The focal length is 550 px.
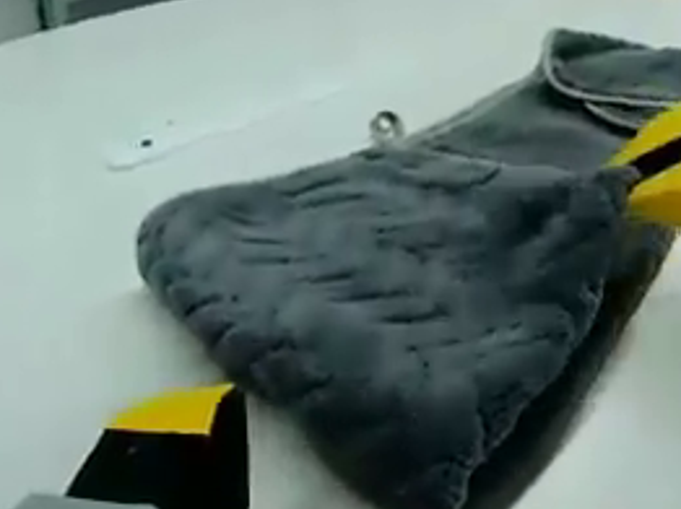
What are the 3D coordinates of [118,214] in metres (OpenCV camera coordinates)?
(-0.130, -0.017, 0.300)

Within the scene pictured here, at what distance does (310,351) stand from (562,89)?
284mm

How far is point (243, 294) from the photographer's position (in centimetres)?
19.1

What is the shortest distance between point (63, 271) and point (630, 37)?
669 mm

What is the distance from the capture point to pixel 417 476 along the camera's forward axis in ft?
0.456

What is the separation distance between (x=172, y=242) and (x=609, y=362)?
0.173 metres

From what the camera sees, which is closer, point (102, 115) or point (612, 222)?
point (612, 222)

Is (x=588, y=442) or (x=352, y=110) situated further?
(x=352, y=110)

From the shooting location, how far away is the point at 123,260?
26.4 cm

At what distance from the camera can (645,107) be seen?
1.052ft

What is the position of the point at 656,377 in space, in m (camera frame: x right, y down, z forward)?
(0.110, 0.050, 0.174)

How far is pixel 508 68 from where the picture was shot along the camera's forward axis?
1.559ft

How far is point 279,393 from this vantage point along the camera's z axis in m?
0.171

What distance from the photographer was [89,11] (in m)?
2.135

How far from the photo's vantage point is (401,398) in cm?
14.6

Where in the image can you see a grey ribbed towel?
[396, 284]

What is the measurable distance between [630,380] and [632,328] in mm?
29

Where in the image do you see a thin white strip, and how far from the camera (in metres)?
(214, 123), 0.399 metres

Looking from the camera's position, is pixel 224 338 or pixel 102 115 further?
pixel 102 115
